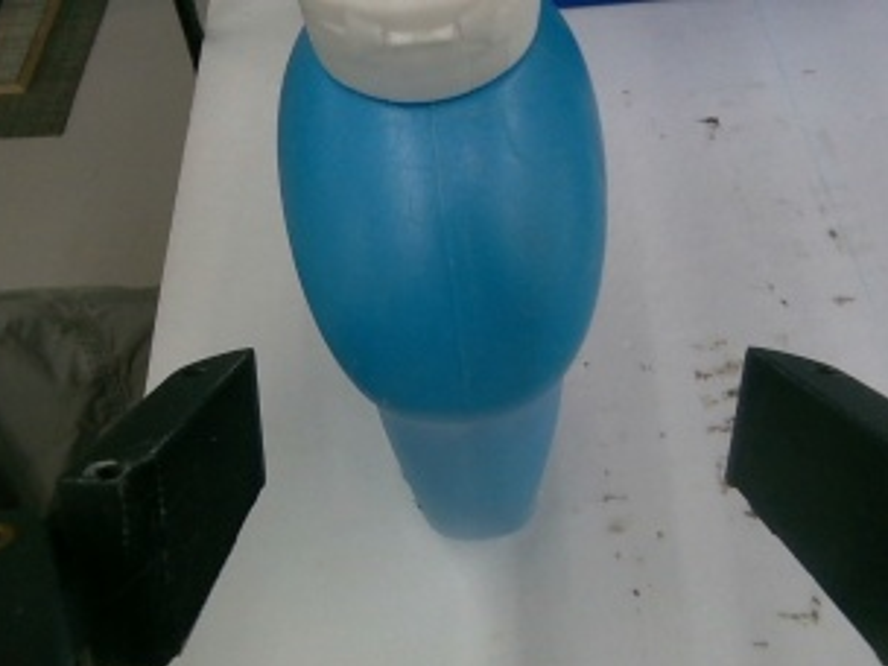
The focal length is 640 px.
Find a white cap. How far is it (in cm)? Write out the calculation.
Location: (404, 51)
Edge pixels: (316, 51), (524, 51)
Span in pixels = 524 - 316 = 208 px
Actual span ≈ 2.9 cm
Distance = focal length * actual span / span in pixels = 640 * 2.9 / 208 = 8.9 cm
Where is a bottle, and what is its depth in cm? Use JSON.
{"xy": [445, 162], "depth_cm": 9.2}
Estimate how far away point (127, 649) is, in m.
0.069
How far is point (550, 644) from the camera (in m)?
0.208
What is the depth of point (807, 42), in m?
0.307
